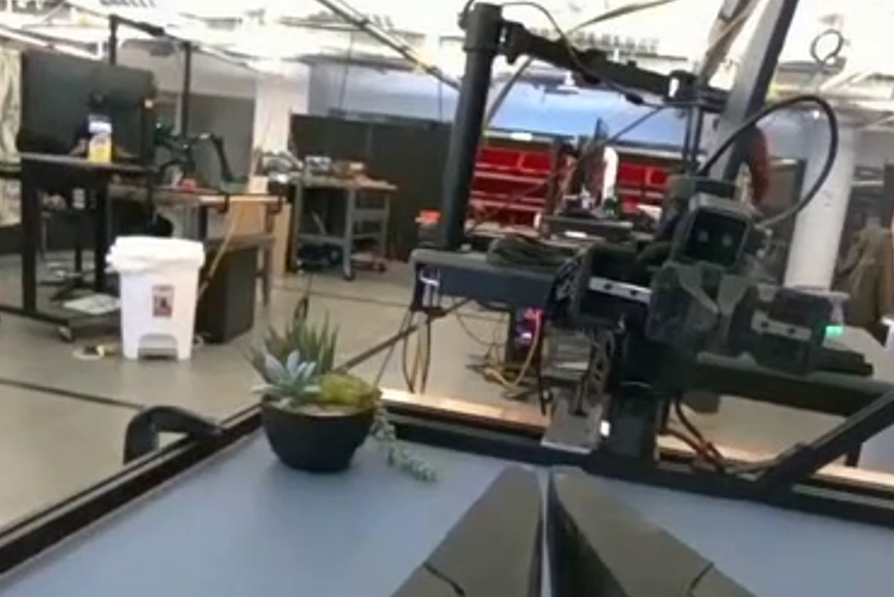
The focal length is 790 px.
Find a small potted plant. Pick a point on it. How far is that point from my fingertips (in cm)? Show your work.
Where the fingertips would meet: pixel (545, 499), depth ≈ 11.0 cm
Small potted plant: pixel (324, 412), depth ≈ 66.0 cm
Forward = object depth - fingertip depth = 66.0 - 11.0 = 55.0 cm
Right of the fingertips ≈ -13.5 cm
Down from the fingertips ≈ 2.2 cm
Straight-line distance = √(forward² + right² + down²) = √(55.0² + (-13.5)² + 2.2²) = 56.7 cm
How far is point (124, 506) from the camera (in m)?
0.58
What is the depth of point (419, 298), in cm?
135.2
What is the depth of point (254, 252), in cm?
502.8
